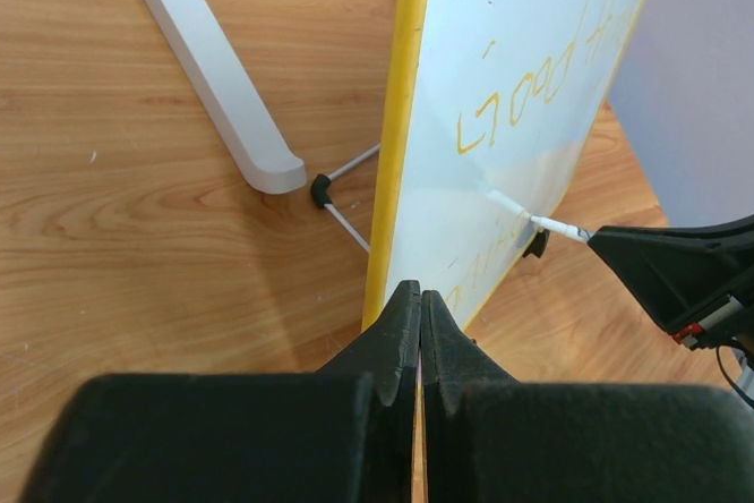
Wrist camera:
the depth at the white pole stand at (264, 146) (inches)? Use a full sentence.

From the viewpoint of this photo, the white pole stand at (264, 146) is 12.1in away.

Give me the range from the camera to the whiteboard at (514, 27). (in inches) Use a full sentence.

From the lens, the whiteboard at (514, 27) is about 6.6in away.

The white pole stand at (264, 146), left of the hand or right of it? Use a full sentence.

With the gripper as reference, the white pole stand at (264, 146) sits to the left.

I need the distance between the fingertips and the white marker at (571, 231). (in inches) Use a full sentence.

Measured at the fingertips, my distance to the white marker at (571, 231) is 9.7in.

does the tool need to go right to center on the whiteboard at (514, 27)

yes

